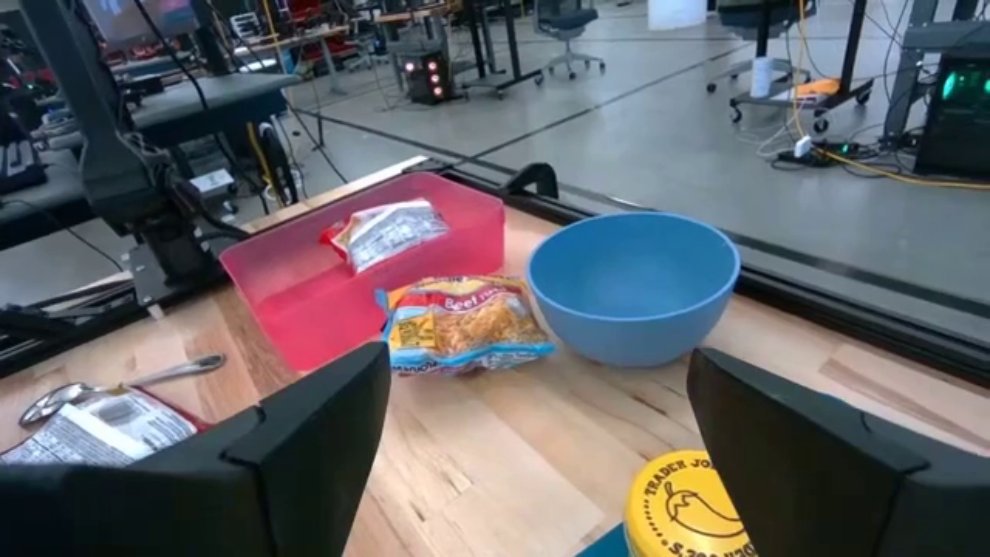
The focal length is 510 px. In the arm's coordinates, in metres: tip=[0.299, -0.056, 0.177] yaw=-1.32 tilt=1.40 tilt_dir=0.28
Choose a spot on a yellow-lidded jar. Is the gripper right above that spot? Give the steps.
Yellow-lidded jar: pixel (698, 503)
Where the gripper would land: below the image
Error right in the image ≈ 0.041 m
Error up in the image ≈ 0.019 m
Image right, in the arm's axes = (cos(yaw), sin(yaw)) = (cos(-1.32), sin(-1.32)) = (0.248, -0.969)
Image up, in the arm's axes = (-sin(yaw), cos(yaw)) = (0.969, 0.248)
Move = error right * image right + error up * image up = 0.041 * (0.248, -0.969) + 0.019 * (0.969, 0.248) = (0.029, -0.035) m
Target = tip + move = (0.299, -0.056) + (0.029, -0.035) = (0.328, -0.091) m
Distance to move = sqrt(0.029^2 + (-0.035)^2) = 0.045 m
Lined up (within 0.02 m)? 0.045 >= 0.02, so no
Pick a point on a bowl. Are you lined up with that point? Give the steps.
Bowl: pixel (634, 287)
Where the gripper would land: below the image
Error right in the image ≈ 0.078 m
Error up in the image ≈ 0.285 m
Image right, in the arm's axes = (cos(yaw), sin(yaw)) = (cos(-1.32), sin(-1.32)) = (0.248, -0.969)
Image up, in the arm's axes = (-sin(yaw), cos(yaw)) = (0.969, 0.248)
Move = error right * image right + error up * image up = 0.078 * (0.248, -0.969) + 0.285 * (0.969, 0.248) = (0.296, -0.005) m
Target = tip + move = (0.299, -0.056) + (0.296, -0.005) = (0.595, -0.061) m
Distance to move = sqrt(0.296^2 + (-0.005)^2) = 0.296 m
Lined up (within 0.02 m)? 0.296 >= 0.02, so no
